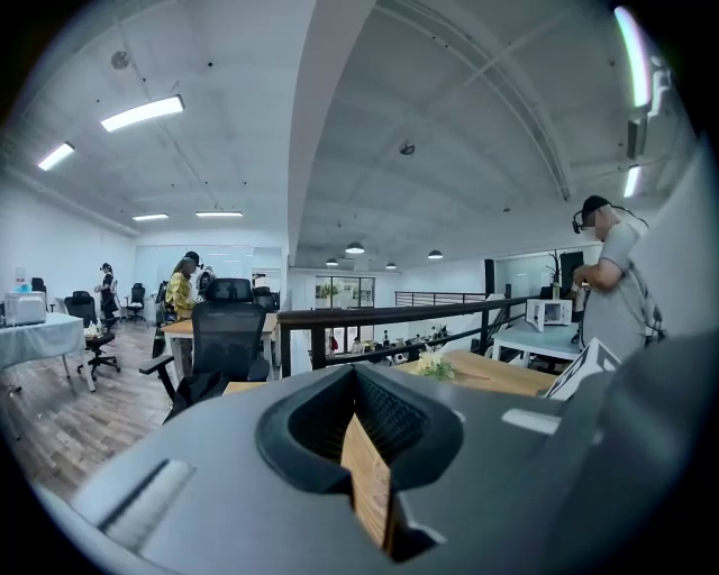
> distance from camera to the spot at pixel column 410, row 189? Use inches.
approximately 147.1 in
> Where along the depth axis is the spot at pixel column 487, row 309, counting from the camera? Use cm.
approximately 120.3 cm
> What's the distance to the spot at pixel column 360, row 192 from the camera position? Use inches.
approximately 156.4 in
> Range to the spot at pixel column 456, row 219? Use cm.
approximately 511.0 cm
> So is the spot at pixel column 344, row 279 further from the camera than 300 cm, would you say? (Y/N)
Y
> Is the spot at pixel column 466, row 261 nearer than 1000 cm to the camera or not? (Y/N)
Y
